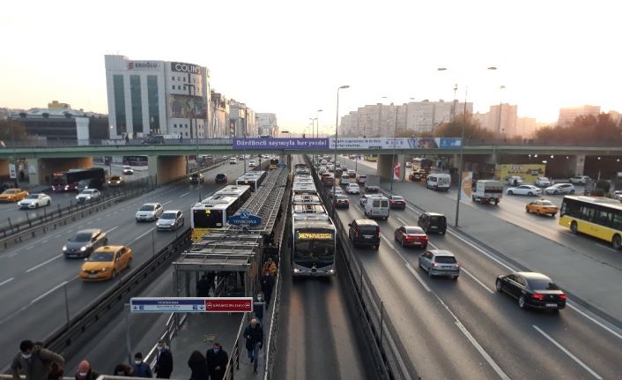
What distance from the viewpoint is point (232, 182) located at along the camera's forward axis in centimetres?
6184

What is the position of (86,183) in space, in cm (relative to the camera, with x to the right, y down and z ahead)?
(-3200, -88, 5394)

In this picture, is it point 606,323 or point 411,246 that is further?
point 411,246

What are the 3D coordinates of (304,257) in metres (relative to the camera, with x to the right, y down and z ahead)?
(-0.32, 3.26, 18.17)

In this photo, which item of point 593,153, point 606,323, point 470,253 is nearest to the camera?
point 606,323

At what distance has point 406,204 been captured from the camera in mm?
43594

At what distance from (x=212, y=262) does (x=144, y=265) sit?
7.74m

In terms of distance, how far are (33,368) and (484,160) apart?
256ft

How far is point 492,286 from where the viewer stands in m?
18.2

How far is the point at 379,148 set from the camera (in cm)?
5931

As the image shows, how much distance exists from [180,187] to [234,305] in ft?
172

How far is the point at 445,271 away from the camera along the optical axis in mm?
18734

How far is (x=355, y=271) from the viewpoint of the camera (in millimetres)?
17375

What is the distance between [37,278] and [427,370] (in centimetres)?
1917

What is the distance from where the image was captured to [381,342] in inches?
435

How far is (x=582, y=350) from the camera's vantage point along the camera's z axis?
1248 centimetres

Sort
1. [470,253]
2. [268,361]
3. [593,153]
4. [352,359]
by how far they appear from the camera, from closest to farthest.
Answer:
[268,361]
[352,359]
[470,253]
[593,153]

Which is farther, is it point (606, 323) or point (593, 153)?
point (593, 153)

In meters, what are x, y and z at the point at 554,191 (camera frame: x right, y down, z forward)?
(33.32, 0.24, 51.69)

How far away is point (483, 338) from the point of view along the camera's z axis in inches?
517

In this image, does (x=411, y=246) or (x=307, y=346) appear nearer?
(x=307, y=346)

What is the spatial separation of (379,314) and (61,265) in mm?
18290

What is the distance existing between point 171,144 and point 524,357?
5466 centimetres
